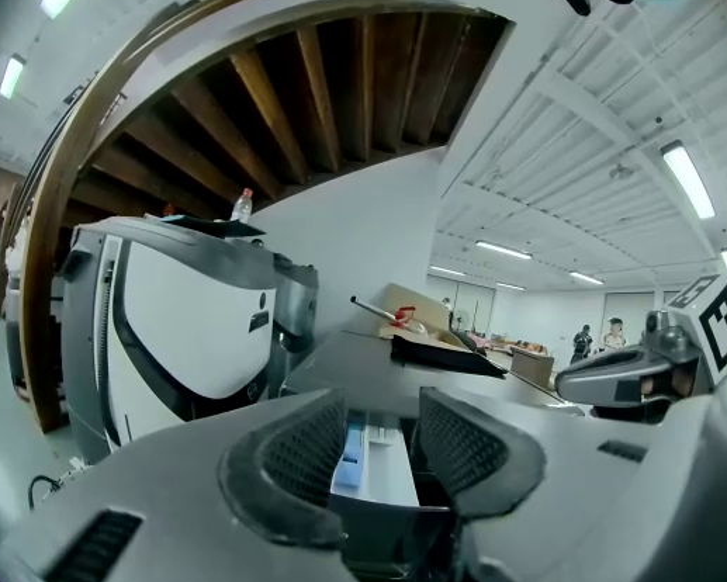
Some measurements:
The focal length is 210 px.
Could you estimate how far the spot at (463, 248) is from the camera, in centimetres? It's 401.7 centimetres away.
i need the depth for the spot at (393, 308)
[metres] It's about 1.581 metres away.
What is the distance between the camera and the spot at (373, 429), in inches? Its depth is about 11.3 inches.
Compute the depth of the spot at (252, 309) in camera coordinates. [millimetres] It's 574 millimetres away.
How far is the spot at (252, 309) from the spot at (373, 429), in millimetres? Close to 462 millimetres.
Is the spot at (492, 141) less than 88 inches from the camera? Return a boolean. true
